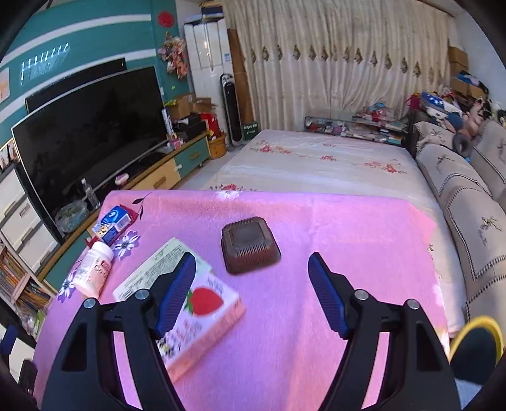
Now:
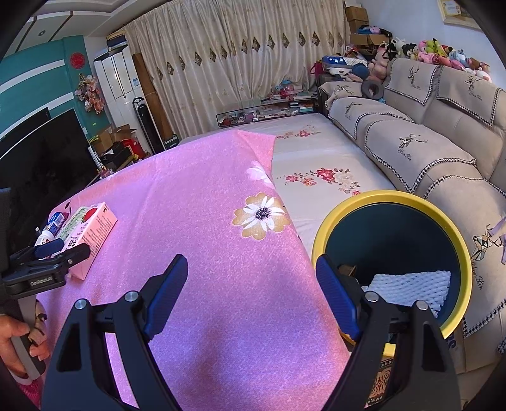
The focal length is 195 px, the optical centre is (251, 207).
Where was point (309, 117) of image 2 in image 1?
[395, 150]
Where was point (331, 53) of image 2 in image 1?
[429, 90]
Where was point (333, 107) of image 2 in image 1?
[424, 150]
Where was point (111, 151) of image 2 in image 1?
[186, 120]
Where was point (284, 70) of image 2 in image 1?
[380, 92]
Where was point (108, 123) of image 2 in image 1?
[188, 90]
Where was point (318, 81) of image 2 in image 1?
[413, 116]
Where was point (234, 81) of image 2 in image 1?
[329, 86]
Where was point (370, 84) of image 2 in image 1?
[462, 139]
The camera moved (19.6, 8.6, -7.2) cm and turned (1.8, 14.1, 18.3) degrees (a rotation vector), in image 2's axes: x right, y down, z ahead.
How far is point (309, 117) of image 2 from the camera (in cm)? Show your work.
Same point in image 1: (395, 150)
Lens distortion: too large to triangulate
Depth by eye ≈ 194.6 cm
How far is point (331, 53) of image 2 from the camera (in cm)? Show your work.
Same point in image 1: (429, 90)
Lens distortion: too large to triangulate
Depth by eye ≈ 181.0 cm
